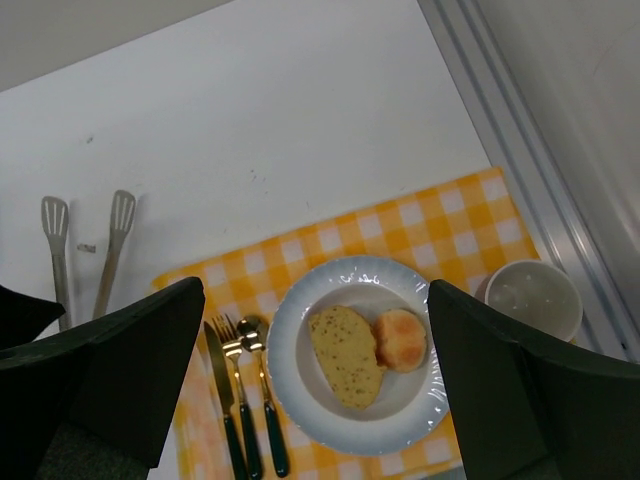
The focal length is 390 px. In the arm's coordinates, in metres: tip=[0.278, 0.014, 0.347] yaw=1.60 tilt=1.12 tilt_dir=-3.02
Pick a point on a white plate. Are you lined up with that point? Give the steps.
White plate: at (372, 285)
Going straight down, the gripper lands at: (374, 318)
Error right in the picture ≈ -0.001 m
Error up in the picture ≈ 0.038 m
Picture right, in the arm's axes = (cos(yaw), sin(yaw)) = (cos(1.60), sin(1.60)) = (-0.029, 1.000)
Picture up, in the arm's axes = (-sin(yaw), cos(yaw)) = (-1.000, -0.029)
Move = error right × picture right + error up × picture up = -0.001 × (-0.029, 1.000) + 0.038 × (-1.000, -0.029) = (-0.038, -0.002) m
Goal = tip + move = (0.278, 0.014) + (-0.038, -0.002) = (0.240, 0.012) m
Distance to move = √((-0.038)² + (-0.002)²) = 0.038 m
Lined up (within 0.02 m)? 0.038 ≥ 0.02, so no
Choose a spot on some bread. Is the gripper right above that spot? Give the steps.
Bread: at (343, 340)
Going straight down, the gripper lands at: (374, 318)
Error right in the picture ≈ -0.031 m
Error up in the picture ≈ -0.023 m
Picture right, in the arm's axes = (cos(yaw), sin(yaw)) = (cos(1.60), sin(1.60)) = (-0.029, 1.000)
Picture up, in the arm's axes = (-sin(yaw), cos(yaw)) = (-1.000, -0.029)
Move = error right × picture right + error up × picture up = -0.031 × (-0.029, 1.000) + (-0.023) × (-1.000, -0.029) = (0.024, -0.030) m
Goal = tip + move = (0.278, 0.014) + (0.024, -0.030) = (0.302, -0.016) m
Distance to move = √(0.024² + (-0.030)²) = 0.038 m
Lined up (within 0.02 m)? 0.038 ≥ 0.02, so no
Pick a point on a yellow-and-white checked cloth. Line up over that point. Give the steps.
Yellow-and-white checked cloth: at (454, 230)
Going straight down, the gripper lands at: (374, 318)
Error right in the picture ≈ 0.094 m
Error up in the picture ≈ 0.102 m
Picture right, in the arm's axes = (cos(yaw), sin(yaw)) = (cos(1.60), sin(1.60)) = (-0.029, 1.000)
Picture up, in the arm's axes = (-sin(yaw), cos(yaw)) = (-1.000, -0.029)
Move = error right × picture right + error up × picture up = 0.094 × (-0.029, 1.000) + 0.102 × (-1.000, -0.029) = (-0.105, 0.091) m
Goal = tip + move = (0.278, 0.014) + (-0.105, 0.091) = (0.173, 0.105) m
Distance to move = √((-0.105)² + 0.091²) = 0.139 m
Lined up before the move (within 0.02 m)? 0.139 ≥ 0.02, so no
